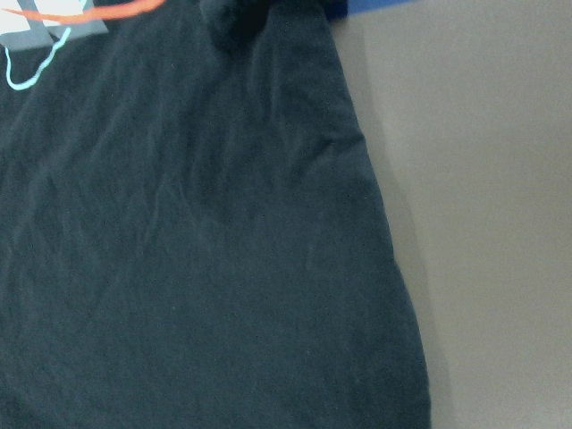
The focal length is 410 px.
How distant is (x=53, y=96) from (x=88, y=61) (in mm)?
42

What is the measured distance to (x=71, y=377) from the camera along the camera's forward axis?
331mm

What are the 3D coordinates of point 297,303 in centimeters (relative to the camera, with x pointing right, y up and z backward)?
(0.6, -5.7, -26.1)

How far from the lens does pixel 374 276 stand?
0.24m

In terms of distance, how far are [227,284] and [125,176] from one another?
0.10m

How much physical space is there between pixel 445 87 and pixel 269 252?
0.14 meters

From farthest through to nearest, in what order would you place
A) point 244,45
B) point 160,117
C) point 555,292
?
point 160,117, point 244,45, point 555,292

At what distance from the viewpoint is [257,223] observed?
26.2 centimetres

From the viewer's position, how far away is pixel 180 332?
0.957ft

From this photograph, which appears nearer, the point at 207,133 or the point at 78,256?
the point at 207,133

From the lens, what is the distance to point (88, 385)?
325 mm

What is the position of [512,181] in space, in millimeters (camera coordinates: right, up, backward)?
(119, 16, -217)

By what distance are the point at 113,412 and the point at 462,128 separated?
1.030 feet

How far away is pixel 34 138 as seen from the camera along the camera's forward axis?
0.31m

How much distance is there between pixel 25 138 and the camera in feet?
1.04

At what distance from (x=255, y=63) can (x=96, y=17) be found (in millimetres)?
125

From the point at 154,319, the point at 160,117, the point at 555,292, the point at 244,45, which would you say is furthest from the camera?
the point at 154,319

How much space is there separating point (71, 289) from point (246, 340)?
0.491 ft

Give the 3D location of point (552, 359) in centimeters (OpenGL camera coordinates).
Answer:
(14.3, -7.9, -22.1)

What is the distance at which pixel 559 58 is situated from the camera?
0.670 ft

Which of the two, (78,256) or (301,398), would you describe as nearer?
(301,398)

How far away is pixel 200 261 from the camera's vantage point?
27.9cm

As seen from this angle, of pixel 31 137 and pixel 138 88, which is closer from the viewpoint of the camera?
pixel 138 88
